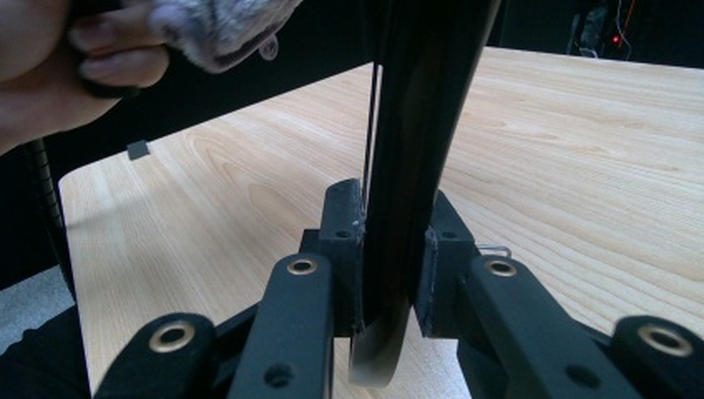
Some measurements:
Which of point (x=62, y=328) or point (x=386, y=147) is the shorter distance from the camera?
Point (x=386, y=147)
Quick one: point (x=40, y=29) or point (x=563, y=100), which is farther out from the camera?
Point (x=563, y=100)
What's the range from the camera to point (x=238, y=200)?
29.4 centimeters
